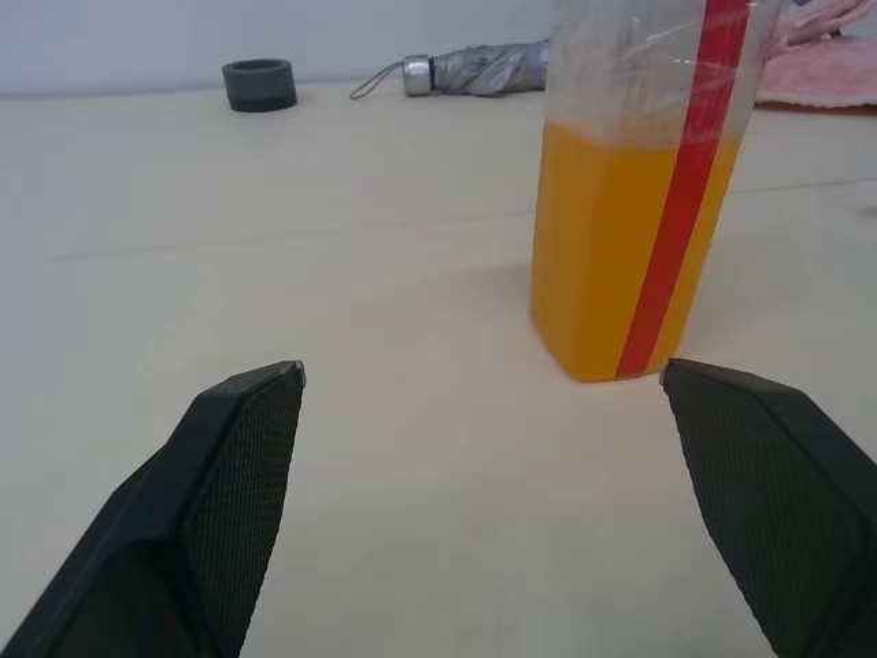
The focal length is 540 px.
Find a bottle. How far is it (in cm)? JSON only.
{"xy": [652, 78], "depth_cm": 13.7}
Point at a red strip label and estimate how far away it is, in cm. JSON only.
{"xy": [668, 263], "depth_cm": 16.2}
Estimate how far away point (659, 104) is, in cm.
14.0
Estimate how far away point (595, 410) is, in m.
0.170
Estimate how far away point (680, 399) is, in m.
0.098
